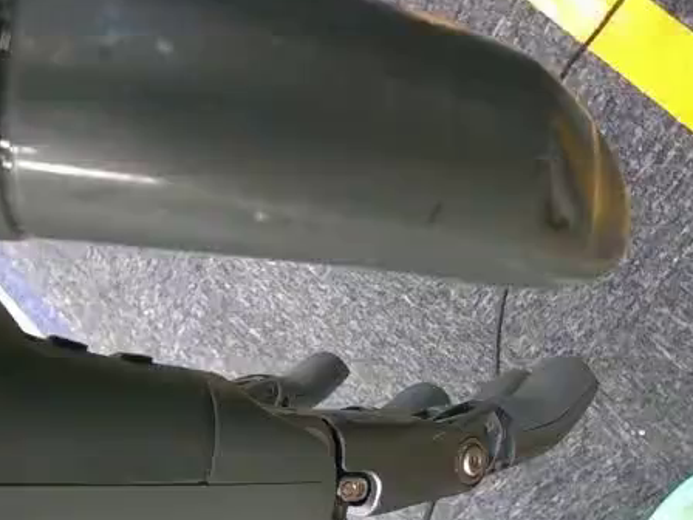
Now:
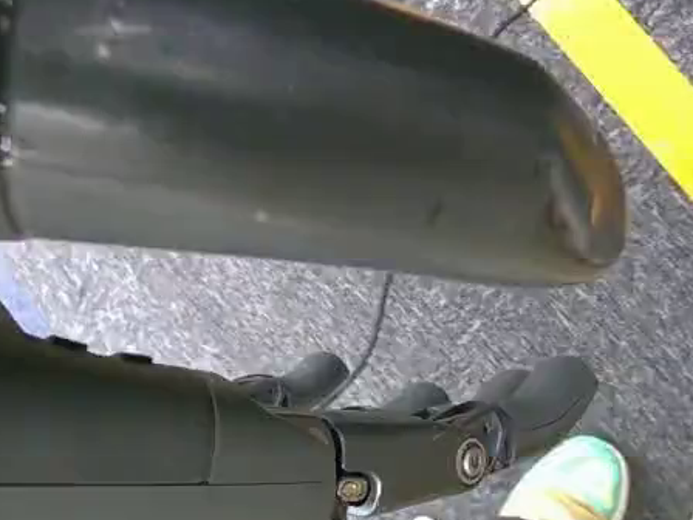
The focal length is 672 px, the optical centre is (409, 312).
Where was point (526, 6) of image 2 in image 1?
[585, 44]
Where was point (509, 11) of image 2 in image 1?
[564, 49]
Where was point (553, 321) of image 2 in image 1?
[653, 355]
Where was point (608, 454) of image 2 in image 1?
out of view
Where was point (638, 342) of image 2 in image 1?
out of view
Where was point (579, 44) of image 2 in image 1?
[643, 69]
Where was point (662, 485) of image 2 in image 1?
out of view
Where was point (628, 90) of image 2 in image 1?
out of view
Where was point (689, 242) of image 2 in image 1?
out of view
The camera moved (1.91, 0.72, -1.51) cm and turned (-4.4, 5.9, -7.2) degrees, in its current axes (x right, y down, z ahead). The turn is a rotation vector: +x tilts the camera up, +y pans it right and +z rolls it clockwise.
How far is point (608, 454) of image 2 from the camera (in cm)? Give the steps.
In image 1: out of view, so can't triangulate
Depth ≈ 72.4 cm
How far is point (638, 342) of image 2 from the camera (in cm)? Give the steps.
In image 1: out of view, so can't triangulate
Depth ≈ 68.1 cm
